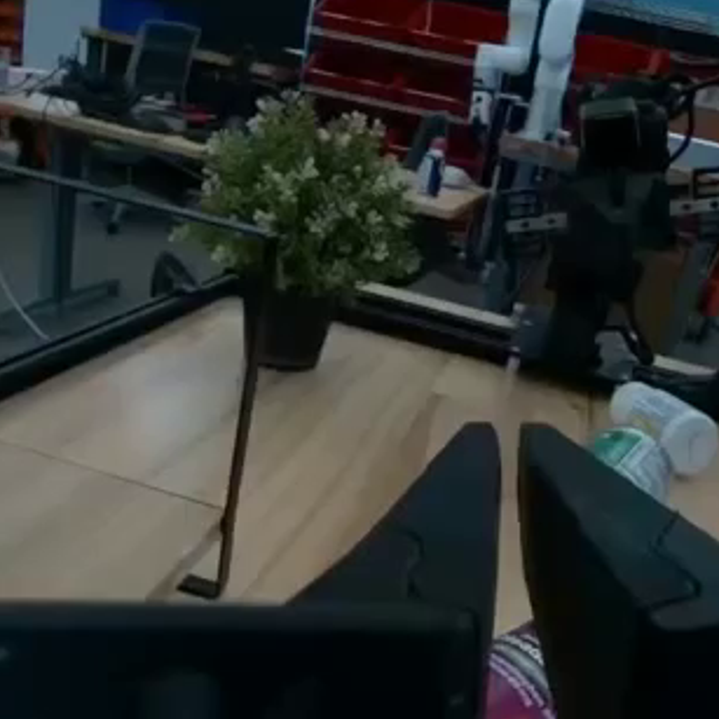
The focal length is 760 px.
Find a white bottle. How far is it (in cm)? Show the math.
Position in the image: (645, 408)
Opposite edges: (621, 387), (712, 461)
Apparent size = √((712 - 621)² + (461 - 387)²) = 117 px
Real size ≈ 10.0 cm
Distance from the camera = focal length · real size / apparent size = 760 · 10.0 / 117 = 65.0 cm
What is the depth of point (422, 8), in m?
4.65
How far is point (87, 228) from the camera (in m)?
3.71
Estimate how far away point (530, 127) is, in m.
2.51
